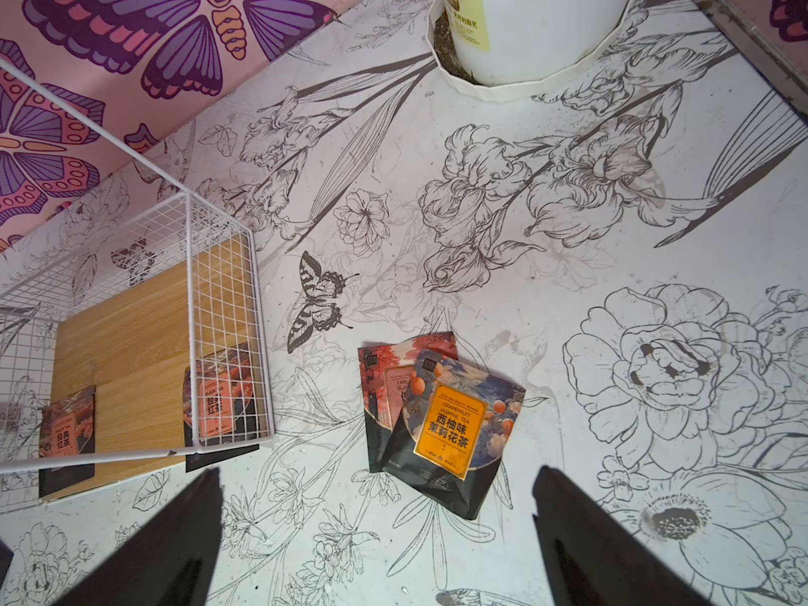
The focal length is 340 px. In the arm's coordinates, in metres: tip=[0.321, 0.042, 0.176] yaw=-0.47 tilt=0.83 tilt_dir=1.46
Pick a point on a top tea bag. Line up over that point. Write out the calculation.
Top tea bag: pixel (451, 431)
Spot straight below the gripper: (461, 444)
Offset right in the image ~ -0.006 m
Offset up in the image ~ 0.008 m
Image right, in the arm's axes = (cos(yaw), sin(yaw)) = (cos(-0.47), sin(-0.47)) = (0.892, -0.453)
Image up, in the arm's axes = (-sin(yaw), cos(yaw)) = (0.453, 0.892)
Move = offset right * image right + offset up * image up = -0.006 * (0.892, -0.453) + 0.008 * (0.453, 0.892) = (-0.002, 0.010) m
Target = tip + move = (0.321, 0.042) + (-0.002, 0.010) = (0.319, 0.052) m
Length of the move = sqrt((-0.002)**2 + 0.010**2) = 0.010 m
Lined up already (within 0.02 m)? 0.010 < 0.02, so yes
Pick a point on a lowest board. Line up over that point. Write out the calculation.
Lowest board: pixel (138, 341)
Spot straight below the gripper: (461, 444)
Offset right in the image ~ -0.337 m
Offset up in the image ~ 0.085 m
Image right, in the arm's axes = (cos(yaw), sin(yaw)) = (cos(-0.47), sin(-0.47)) = (0.892, -0.453)
Image up, in the arm's axes = (-sin(yaw), cos(yaw)) = (0.453, 0.892)
Move = offset right * image right + offset up * image up = -0.337 * (0.892, -0.453) + 0.085 * (0.453, 0.892) = (-0.262, 0.228) m
Target = tip + move = (0.321, 0.042) + (-0.262, 0.228) = (0.059, 0.270) m
Length of the move = sqrt((-0.262)**2 + 0.228**2) = 0.347 m
Lined up already (within 0.02 m)? 0.347 >= 0.02, so no
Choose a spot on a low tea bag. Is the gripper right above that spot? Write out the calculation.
Low tea bag: pixel (66, 436)
Spot straight below the gripper: (461, 444)
Offset right in the image ~ -0.413 m
Offset up in the image ~ -0.007 m, after correcting for the viewing angle (in raw pixels, the point is above the landing spot)
Image right, in the arm's axes = (cos(yaw), sin(yaw)) = (cos(-0.47), sin(-0.47)) = (0.892, -0.453)
Image up, in the arm's axes = (-sin(yaw), cos(yaw)) = (0.453, 0.892)
Move = offset right * image right + offset up * image up = -0.413 * (0.892, -0.453) + (-0.007) * (0.453, 0.892) = (-0.372, 0.181) m
Target = tip + move = (0.321, 0.042) + (-0.372, 0.181) = (-0.051, 0.223) m
Length of the move = sqrt((-0.372)**2 + 0.181**2) = 0.414 m
Lined up (within 0.02 m)? 0.414 >= 0.02, so no
